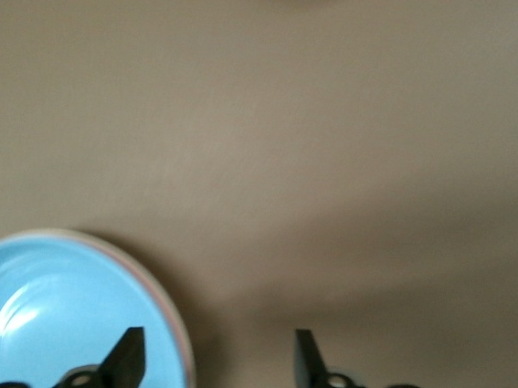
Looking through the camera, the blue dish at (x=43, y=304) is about 0.265 metres away.
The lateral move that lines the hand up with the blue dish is 0.141 metres left.
